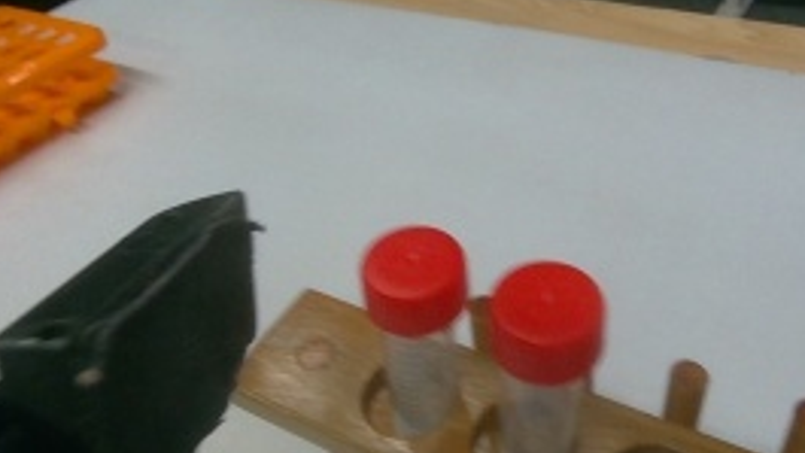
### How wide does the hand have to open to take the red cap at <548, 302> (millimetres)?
It measures about 18 mm.

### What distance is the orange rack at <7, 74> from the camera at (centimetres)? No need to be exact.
I'd estimate 40 cm.

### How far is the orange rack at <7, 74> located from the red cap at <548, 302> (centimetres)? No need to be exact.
Roughly 42 cm in a straight line.

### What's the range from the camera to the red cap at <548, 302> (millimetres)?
Maybe 115 mm.

